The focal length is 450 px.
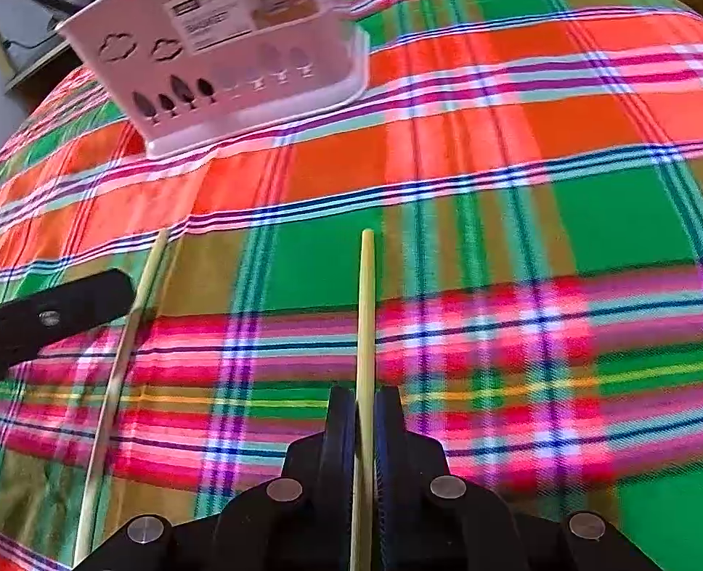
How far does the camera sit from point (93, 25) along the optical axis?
176 millimetres

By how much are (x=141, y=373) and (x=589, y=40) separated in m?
0.276

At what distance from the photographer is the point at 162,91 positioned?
0.220m

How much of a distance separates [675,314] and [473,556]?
0.331 ft

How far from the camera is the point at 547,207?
0.146 metres

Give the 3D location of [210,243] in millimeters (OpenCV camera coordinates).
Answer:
(-62, -19, 190)

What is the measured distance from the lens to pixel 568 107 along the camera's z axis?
0.558ft

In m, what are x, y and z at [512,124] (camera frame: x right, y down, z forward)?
(0.069, -0.069, 0.175)

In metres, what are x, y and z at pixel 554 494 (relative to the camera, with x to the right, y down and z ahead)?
(0.052, 0.054, 0.098)

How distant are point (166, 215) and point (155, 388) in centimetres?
9.7

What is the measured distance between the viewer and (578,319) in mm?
122

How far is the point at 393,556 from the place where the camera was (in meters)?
0.065

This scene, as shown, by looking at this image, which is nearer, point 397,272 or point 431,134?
point 397,272

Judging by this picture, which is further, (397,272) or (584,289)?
(397,272)

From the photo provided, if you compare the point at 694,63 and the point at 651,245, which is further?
the point at 694,63

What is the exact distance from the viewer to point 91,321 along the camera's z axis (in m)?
0.145

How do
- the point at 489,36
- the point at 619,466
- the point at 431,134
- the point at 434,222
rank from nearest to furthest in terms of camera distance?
1. the point at 619,466
2. the point at 434,222
3. the point at 431,134
4. the point at 489,36

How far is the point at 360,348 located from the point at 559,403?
0.062 meters

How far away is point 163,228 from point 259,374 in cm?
10.3

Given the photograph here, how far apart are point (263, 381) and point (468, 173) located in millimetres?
109

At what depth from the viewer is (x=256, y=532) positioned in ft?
0.216

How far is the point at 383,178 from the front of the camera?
18.1 cm

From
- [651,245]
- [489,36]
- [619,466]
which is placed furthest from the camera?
[489,36]
